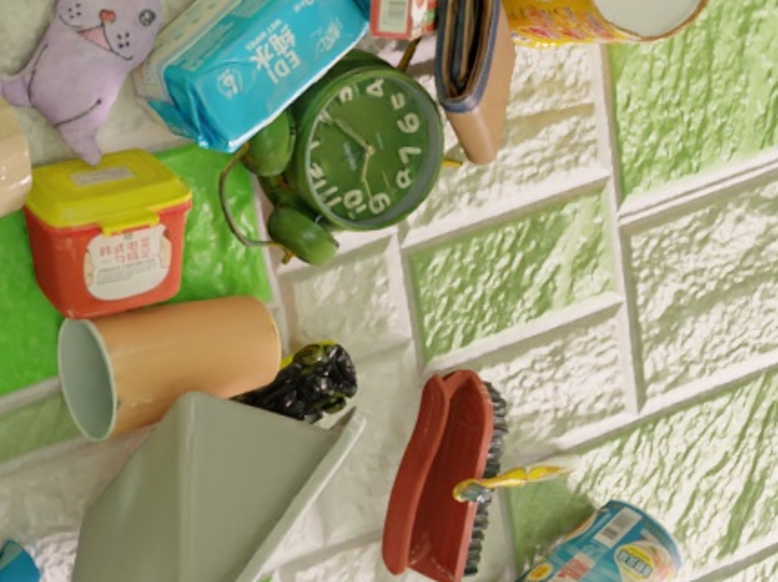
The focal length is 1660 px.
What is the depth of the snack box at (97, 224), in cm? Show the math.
Opposite edges: (23, 208), (190, 208)
Physical size: about 9.8 cm
Apparent size = 190 - 23 = 167 px
Distance = focal length * physical size / apparent size = 1660 * 9.8 / 167 = 97.4 cm
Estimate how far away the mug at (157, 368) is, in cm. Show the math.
Opposite edges: (60, 383), (283, 349)
Physical size: about 13.8 cm
Apparent size = sqrt((283 - 60)^2 + (383 - 349)^2) = 226 px
Distance = focal length * physical size / apparent size = 1660 * 13.8 / 226 = 101.4 cm
